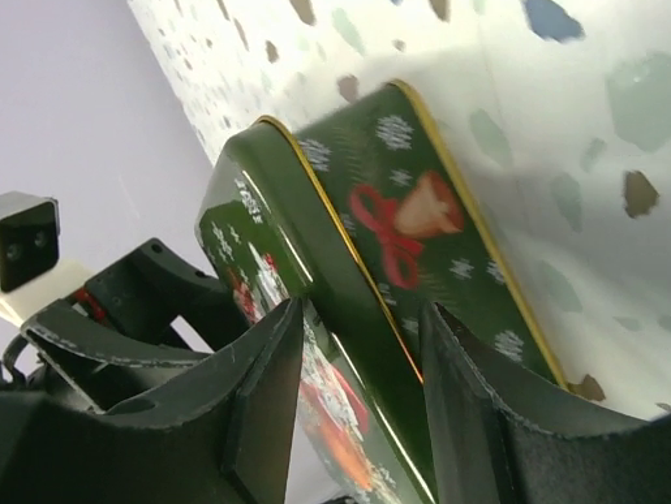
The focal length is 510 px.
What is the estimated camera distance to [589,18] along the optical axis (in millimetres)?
95

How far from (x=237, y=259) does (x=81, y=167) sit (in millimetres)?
562

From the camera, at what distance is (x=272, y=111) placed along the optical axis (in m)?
0.313

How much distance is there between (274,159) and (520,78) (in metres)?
0.068

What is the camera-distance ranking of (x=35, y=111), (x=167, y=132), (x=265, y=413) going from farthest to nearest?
(x=167, y=132) > (x=35, y=111) > (x=265, y=413)

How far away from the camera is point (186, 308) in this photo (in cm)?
32.0

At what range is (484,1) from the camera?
117 millimetres

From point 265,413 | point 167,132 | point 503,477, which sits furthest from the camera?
point 167,132

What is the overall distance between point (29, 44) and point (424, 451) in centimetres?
67.6

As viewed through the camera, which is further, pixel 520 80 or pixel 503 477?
pixel 520 80

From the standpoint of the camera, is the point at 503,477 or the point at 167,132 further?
the point at 167,132

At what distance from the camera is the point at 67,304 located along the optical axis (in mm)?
263

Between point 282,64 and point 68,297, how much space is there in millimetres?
170

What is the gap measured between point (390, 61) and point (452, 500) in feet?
0.431

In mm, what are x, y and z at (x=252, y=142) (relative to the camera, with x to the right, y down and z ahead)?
(-23, -31, 146)

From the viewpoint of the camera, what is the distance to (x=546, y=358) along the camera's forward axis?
0.164 metres

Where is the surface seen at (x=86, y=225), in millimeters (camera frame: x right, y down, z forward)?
(-329, -35, 695)

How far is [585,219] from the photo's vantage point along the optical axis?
125 millimetres

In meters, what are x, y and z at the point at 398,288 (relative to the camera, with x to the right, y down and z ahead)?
(0.018, 0.011, 0.148)

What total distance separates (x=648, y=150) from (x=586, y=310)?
5.9 cm

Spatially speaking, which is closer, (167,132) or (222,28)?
(222,28)

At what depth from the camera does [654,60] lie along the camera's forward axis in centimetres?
8.8

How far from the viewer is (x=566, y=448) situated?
4.6 centimetres
